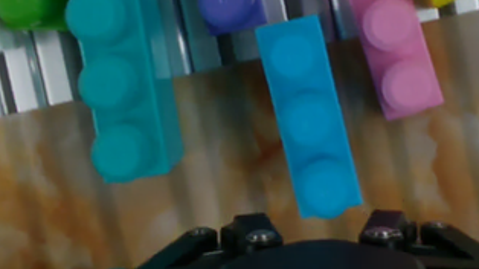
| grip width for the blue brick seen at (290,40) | 3 centimeters. |
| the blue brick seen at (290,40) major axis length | 9 centimeters. |
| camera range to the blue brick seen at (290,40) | 31 centimeters. |
